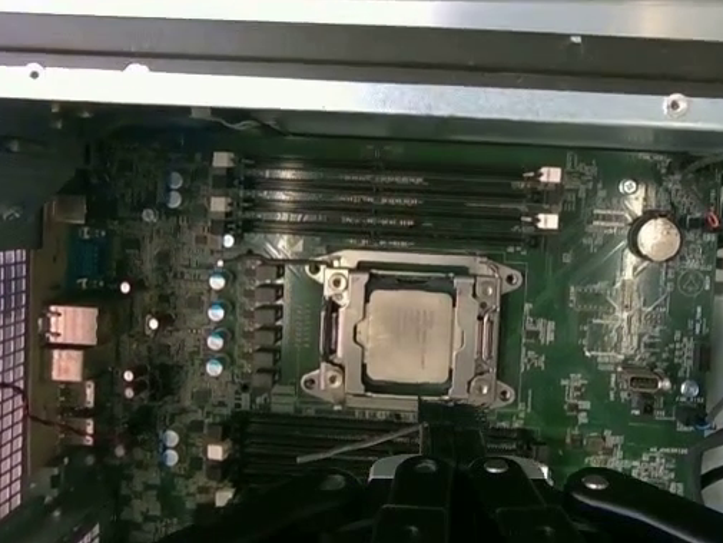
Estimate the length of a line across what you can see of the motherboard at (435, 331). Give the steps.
Actual size ≈ 30.5 cm
Opposite edges: (47, 339), (710, 327)
Size in pixels = sqrt((710 - 47)^2 + (339 - 327)^2) = 663 px
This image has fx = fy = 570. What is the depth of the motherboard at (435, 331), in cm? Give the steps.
Distance from the camera = focal length * actual size / size in pixels = 570 * 30.5 / 663 = 26.2 cm
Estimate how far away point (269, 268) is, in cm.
26.8
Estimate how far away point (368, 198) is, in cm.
27.1
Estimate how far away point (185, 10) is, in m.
0.29
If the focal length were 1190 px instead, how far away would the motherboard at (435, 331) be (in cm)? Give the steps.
Distance from the camera = focal length * actual size / size in pixels = 1190 * 30.5 / 663 = 54.7 cm
